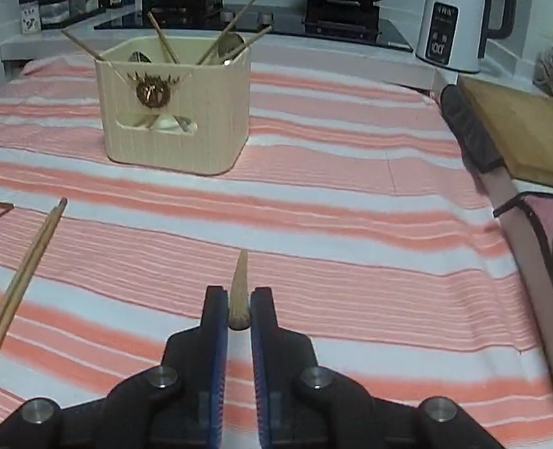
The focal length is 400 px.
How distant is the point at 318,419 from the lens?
77 mm

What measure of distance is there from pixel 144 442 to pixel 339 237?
317 mm

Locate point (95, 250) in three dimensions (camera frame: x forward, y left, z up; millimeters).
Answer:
(333, 159, -25)

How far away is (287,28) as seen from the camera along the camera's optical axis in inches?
33.25

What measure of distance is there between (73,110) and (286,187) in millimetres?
383

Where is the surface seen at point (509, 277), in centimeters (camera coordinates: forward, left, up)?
(32.3, -21.4, -5.2)

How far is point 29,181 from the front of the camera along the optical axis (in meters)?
0.404

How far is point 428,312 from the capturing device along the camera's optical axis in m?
0.303

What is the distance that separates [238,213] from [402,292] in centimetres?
17.1

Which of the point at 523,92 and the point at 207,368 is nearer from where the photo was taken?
the point at 207,368

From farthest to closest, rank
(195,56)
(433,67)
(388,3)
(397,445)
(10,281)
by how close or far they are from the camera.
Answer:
(388,3), (433,67), (195,56), (10,281), (397,445)

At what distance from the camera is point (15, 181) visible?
401 millimetres

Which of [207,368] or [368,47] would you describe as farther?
[368,47]

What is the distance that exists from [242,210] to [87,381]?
22.1 centimetres

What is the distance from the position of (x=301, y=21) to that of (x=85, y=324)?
910 millimetres

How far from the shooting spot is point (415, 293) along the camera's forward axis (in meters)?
0.319

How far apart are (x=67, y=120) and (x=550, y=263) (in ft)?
2.059

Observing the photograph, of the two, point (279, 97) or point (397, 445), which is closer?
point (397, 445)

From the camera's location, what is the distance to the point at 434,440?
6.5 centimetres

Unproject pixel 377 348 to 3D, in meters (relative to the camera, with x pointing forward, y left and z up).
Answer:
(0.275, -0.074, -0.089)

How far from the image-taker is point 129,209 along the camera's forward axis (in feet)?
1.248

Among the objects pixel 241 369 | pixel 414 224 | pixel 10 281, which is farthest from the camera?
pixel 414 224

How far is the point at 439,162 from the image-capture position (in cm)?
48.9
